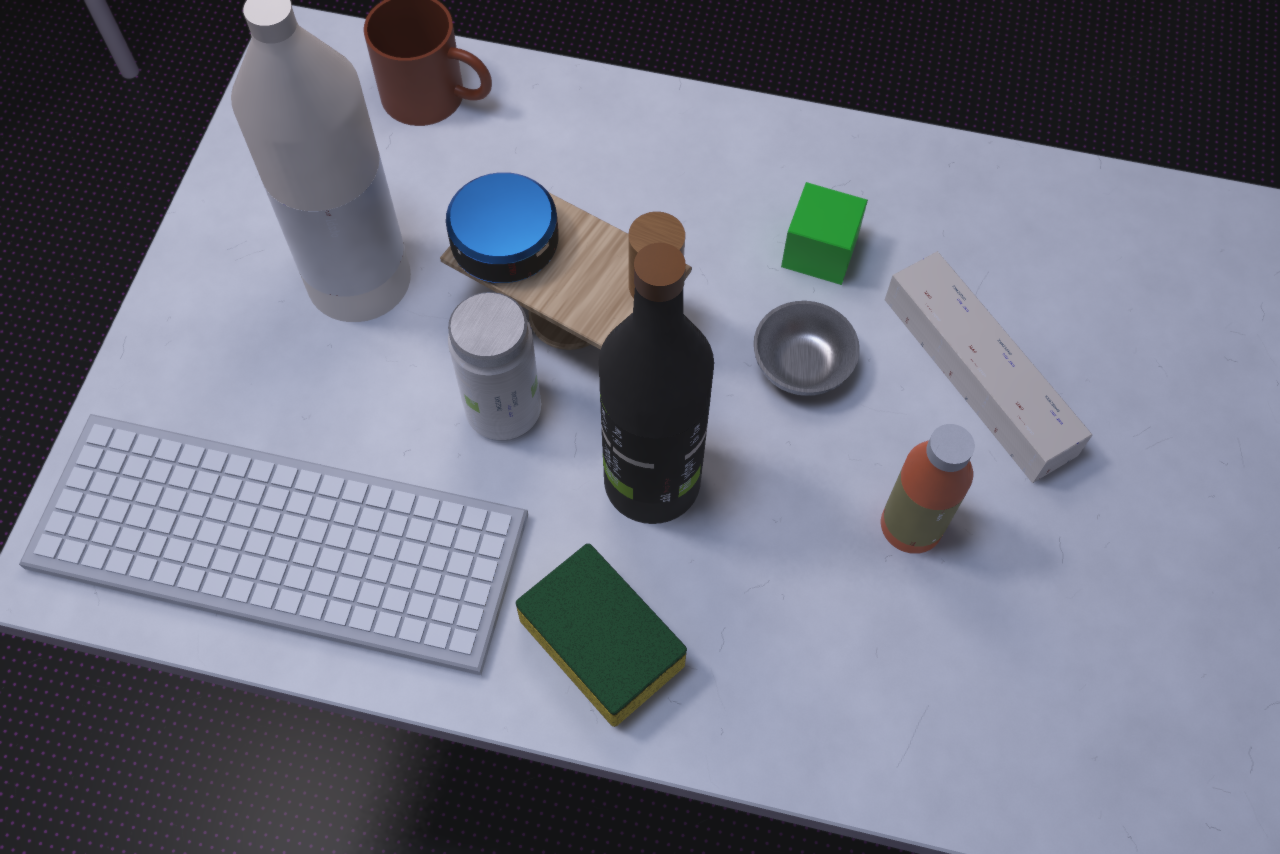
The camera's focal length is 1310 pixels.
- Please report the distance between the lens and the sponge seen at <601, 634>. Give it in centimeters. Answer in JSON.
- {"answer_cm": 92.6}
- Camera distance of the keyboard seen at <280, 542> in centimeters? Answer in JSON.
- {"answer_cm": 98.2}
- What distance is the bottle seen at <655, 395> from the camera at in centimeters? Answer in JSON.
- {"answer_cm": 83.3}
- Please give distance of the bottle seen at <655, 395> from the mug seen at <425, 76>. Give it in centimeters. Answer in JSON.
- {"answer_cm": 45.1}
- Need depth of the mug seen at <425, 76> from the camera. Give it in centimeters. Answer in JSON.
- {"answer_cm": 112.7}
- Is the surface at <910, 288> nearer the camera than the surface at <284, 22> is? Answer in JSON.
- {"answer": false}
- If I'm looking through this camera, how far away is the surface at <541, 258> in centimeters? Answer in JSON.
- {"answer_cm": 99.9}
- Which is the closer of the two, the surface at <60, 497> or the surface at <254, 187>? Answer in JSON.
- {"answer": "surface at <60, 497>"}
